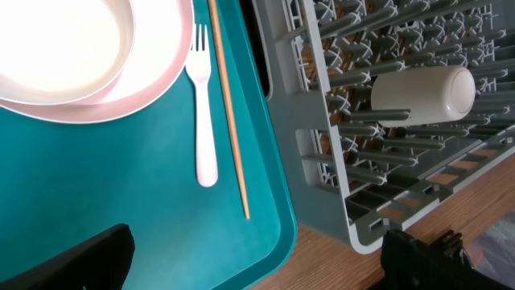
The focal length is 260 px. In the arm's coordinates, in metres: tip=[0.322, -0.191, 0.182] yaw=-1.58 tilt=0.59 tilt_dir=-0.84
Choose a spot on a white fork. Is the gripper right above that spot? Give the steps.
White fork: pixel (199, 57)
Where the gripper would land: (174, 165)
Error right in the image ≈ 0.023 m
Error up in the image ≈ 0.107 m
Image right, in the arm's axes = (cos(yaw), sin(yaw)) = (cos(-1.58), sin(-1.58)) = (-0.009, -1.000)
Image up, in the arm's axes = (-sin(yaw), cos(yaw)) = (1.000, -0.009)
Move = error right * image right + error up * image up = 0.023 * (-0.009, -1.000) + 0.107 * (1.000, -0.009) = (0.107, -0.024) m
Goal = tip + move = (0.322, -0.191) + (0.107, -0.024) = (0.429, -0.215) m
Length of the move = sqrt(0.107^2 + (-0.024)^2) = 0.110 m
Lined up (within 0.02 m)? 0.110 >= 0.02, so no
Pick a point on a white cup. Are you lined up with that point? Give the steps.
White cup: pixel (430, 91)
Where the gripper would land: (174, 165)
Error right in the image ≈ 0.241 m
Error up in the image ≈ 0.079 m
Image right, in the arm's axes = (cos(yaw), sin(yaw)) = (cos(-1.58), sin(-1.58)) = (-0.009, -1.000)
Image up, in the arm's axes = (-sin(yaw), cos(yaw)) = (1.000, -0.009)
Move = error right * image right + error up * image up = 0.241 * (-0.009, -1.000) + 0.079 * (1.000, -0.009) = (0.077, -0.242) m
Goal = tip + move = (0.322, -0.191) + (0.077, -0.242) = (0.399, -0.433) m
Length of the move = sqrt(0.077^2 + (-0.242)^2) = 0.254 m
Lined up (within 0.02 m)? 0.254 >= 0.02, so no
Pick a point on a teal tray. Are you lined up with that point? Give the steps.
Teal tray: pixel (93, 176)
Where the gripper would land: (174, 165)
Error right in the image ≈ -0.070 m
Error up in the image ≈ -0.007 m
Image right, in the arm's axes = (cos(yaw), sin(yaw)) = (cos(-1.58), sin(-1.58)) = (-0.009, -1.000)
Image up, in the arm's axes = (-sin(yaw), cos(yaw)) = (1.000, -0.009)
Move = error right * image right + error up * image up = -0.070 * (-0.009, -1.000) + (-0.007) * (1.000, -0.009) = (-0.006, 0.070) m
Goal = tip + move = (0.322, -0.191) + (-0.006, 0.070) = (0.316, -0.121) m
Length of the move = sqrt((-0.006)^2 + 0.070^2) = 0.070 m
Lined up (within 0.02 m)? 0.070 >= 0.02, so no
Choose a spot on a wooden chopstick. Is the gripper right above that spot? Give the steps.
Wooden chopstick: pixel (217, 26)
Where the gripper would land: (174, 165)
Error right in the image ≈ 0.043 m
Error up in the image ≈ 0.140 m
Image right, in the arm's axes = (cos(yaw), sin(yaw)) = (cos(-1.58), sin(-1.58)) = (-0.009, -1.000)
Image up, in the arm's axes = (-sin(yaw), cos(yaw)) = (1.000, -0.009)
Move = error right * image right + error up * image up = 0.043 * (-0.009, -1.000) + 0.140 * (1.000, -0.009) = (0.140, -0.044) m
Goal = tip + move = (0.322, -0.191) + (0.140, -0.044) = (0.462, -0.235) m
Length of the move = sqrt(0.140^2 + (-0.044)^2) = 0.147 m
Lined up (within 0.02 m)? 0.147 >= 0.02, so no
